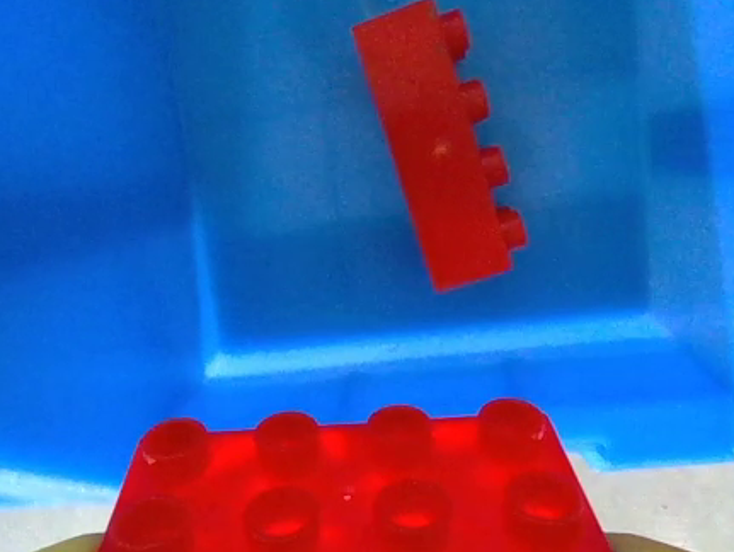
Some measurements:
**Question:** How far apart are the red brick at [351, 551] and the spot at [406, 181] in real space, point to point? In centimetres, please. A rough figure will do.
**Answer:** Roughly 10 cm.

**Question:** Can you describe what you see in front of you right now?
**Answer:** I'm looking down into a blue plastic container with a red toy brick lying on its side at the bottom. Another red brick, with its studs facing up, is close to me at the lower edge of the view, apparently held in my gripper. A pale surface shows beyond the container's edge.

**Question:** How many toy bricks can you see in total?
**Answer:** Two bricks.

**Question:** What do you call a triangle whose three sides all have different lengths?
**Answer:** It is called a scalene triangle.

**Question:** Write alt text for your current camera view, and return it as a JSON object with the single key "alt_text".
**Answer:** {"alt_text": "A red toy brick held near the camera above a blue plastic bin, with another red brick lying on its side inside."}

